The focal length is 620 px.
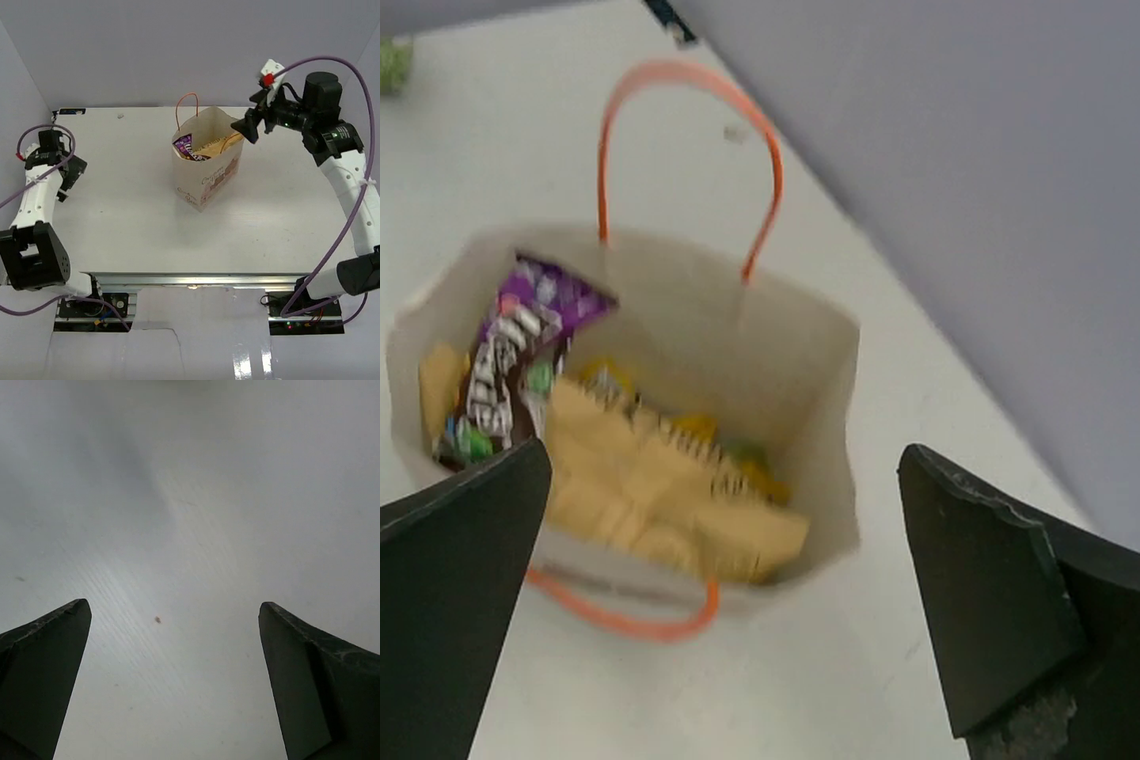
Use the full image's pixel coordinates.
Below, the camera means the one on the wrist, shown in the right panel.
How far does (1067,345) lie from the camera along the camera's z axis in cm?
56.0

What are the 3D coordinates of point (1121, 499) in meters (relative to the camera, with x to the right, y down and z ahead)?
(0.338, 0.112, 0.578)

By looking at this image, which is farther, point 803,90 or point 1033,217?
point 803,90

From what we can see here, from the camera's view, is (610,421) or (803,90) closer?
(610,421)

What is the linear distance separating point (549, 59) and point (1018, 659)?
0.81m

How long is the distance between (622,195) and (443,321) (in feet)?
1.33

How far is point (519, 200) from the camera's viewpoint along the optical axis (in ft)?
2.05

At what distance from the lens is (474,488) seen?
0.11 m

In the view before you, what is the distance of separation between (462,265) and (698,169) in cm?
45.2

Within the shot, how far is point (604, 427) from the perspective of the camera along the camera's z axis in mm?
320

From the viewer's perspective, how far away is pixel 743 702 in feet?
1.53

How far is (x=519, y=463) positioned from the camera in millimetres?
131

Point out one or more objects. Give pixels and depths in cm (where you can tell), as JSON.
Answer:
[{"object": "dark purple bar", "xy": [509, 361], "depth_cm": 28.9}, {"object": "small greenish scrap", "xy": [385, 63], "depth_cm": 63.1}, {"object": "tan crinkly bag", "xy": [658, 483], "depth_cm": 30.6}, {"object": "yellow packet", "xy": [695, 427]}]

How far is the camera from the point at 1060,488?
0.62 meters

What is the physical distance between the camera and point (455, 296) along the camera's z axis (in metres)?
0.29

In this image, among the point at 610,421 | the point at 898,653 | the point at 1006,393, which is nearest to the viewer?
the point at 610,421

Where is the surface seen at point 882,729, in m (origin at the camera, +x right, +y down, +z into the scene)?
(0.096, 0.273, 0.478)

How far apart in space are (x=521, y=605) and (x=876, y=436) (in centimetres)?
34.2
